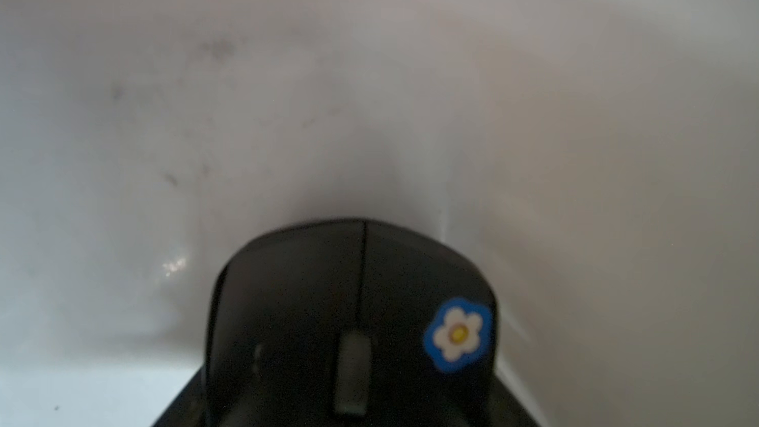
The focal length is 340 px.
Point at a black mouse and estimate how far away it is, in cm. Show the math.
Position in the image: (299, 374)
Edge pixels: (206, 343), (496, 343)
Size in pixels = 496 - 206 = 290 px
True size ≈ 5.9 cm
Distance = focal length × true size / size in pixels = 340 × 5.9 / 290 = 6.9 cm
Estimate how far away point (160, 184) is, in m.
0.076
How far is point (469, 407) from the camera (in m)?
0.067
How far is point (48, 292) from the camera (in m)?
0.081
